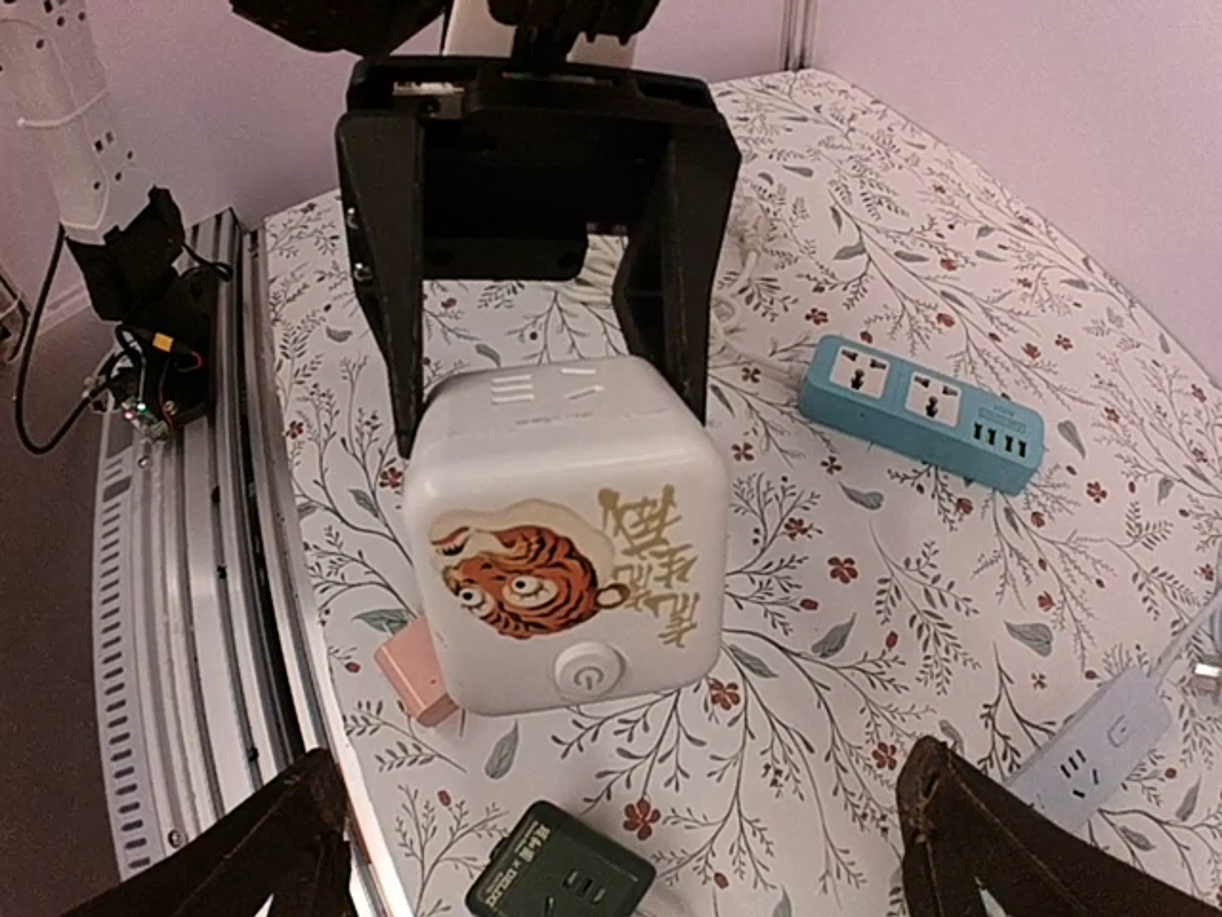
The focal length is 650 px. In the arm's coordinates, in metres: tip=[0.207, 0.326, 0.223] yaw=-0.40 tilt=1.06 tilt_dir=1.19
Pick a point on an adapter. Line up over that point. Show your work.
Adapter: pixel (863, 392)
Where the gripper would land: (645, 840)
Offset right in the image ≈ 0.143 m
Offset up in the image ≈ 0.233 m
Image right, in the arm's axes = (cos(yaw), sin(yaw)) = (cos(-0.40), sin(-0.40)) = (0.921, -0.389)
Image up, in the arm's axes = (-sin(yaw), cos(yaw)) = (0.389, 0.921)
Move = offset right × image right + offset up × image up = 0.143 × (0.921, -0.389) + 0.233 × (0.389, 0.921) = (0.222, 0.159) m
Goal = tip + move = (0.207, 0.326) + (0.222, 0.159) = (0.429, 0.485) m
Length of the move = √(0.222² + 0.159²) = 0.273 m
Lined up before the move (within 0.02 m)? 0.273 ≥ 0.02, so no
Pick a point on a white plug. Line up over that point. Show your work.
White plug: pixel (1104, 740)
Where the gripper would land: (645, 840)
Offset right in the image ≈ 0.235 m
Offset up in the image ≈ 0.009 m
Image right, in the arm's axes = (cos(yaw), sin(yaw)) = (cos(-0.40), sin(-0.40)) = (0.921, -0.389)
Image up, in the arm's axes = (-sin(yaw), cos(yaw)) = (0.389, 0.921)
Move = offset right × image right + offset up × image up = 0.235 × (0.921, -0.389) + 0.009 × (0.389, 0.921) = (0.220, -0.083) m
Goal = tip + move = (0.207, 0.326) + (0.220, -0.083) = (0.427, 0.243) m
Length of the move = √(0.220² + (-0.083)²) = 0.235 m
Lined up before the move (within 0.02 m)? 0.235 ≥ 0.02, so no
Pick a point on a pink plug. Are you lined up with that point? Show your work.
Pink plug: pixel (405, 658)
Where the gripper would land: (645, 840)
Offset right in the image ≈ -0.112 m
Offset up in the image ≈ 0.084 m
Image right, in the arm's axes = (cos(yaw), sin(yaw)) = (cos(-0.40), sin(-0.40)) = (0.921, -0.389)
Image up, in the arm's axes = (-sin(yaw), cos(yaw)) = (0.389, 0.921)
Move = offset right × image right + offset up × image up = -0.112 × (0.921, -0.389) + 0.084 × (0.389, 0.921) = (-0.070, 0.121) m
Goal = tip + move = (0.207, 0.326) + (-0.070, 0.121) = (0.137, 0.447) m
Length of the move = √((-0.070)² + 0.121²) = 0.140 m
Lined up (within 0.02 m)? 0.140 ≥ 0.02, so no
